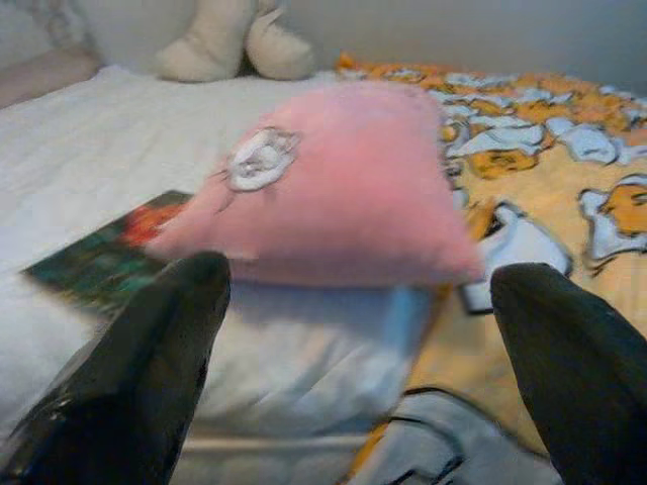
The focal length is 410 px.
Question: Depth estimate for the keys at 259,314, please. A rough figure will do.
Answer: No keys in view, so I can't say.

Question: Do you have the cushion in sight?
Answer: Yep

